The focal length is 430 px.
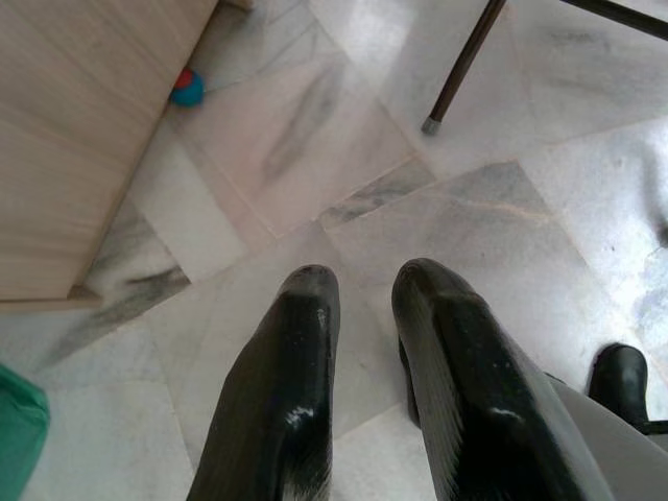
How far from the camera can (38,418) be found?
2.323 ft

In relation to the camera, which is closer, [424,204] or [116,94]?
[116,94]

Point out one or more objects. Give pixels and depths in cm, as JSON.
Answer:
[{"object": "marbled floor tiles", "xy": [344, 145], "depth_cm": 71.6}, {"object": "small red-and-teal ball", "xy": [186, 86], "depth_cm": 70.4}, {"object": "wooden cabinet", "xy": [84, 124], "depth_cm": 51.9}]

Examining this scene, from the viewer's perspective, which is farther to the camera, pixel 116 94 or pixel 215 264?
pixel 215 264

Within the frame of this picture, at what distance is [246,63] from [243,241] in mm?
321

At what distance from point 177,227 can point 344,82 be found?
1.243ft

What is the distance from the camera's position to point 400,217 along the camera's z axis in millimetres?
691

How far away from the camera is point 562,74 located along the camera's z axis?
69.3 cm

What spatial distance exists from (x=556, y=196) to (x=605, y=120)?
15.0 centimetres

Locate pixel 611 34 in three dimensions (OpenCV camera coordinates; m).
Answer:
(0.452, -0.355, 0.695)

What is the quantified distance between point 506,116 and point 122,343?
29.31 inches

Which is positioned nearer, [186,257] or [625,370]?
[625,370]

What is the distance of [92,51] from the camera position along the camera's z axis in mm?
479

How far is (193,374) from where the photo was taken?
0.702 m

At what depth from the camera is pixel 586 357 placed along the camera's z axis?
2.102 ft

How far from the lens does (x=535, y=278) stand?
2.165 feet

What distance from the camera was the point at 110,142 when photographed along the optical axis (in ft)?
1.908

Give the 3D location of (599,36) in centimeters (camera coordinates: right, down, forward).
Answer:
(43.4, -35.4, 69.6)
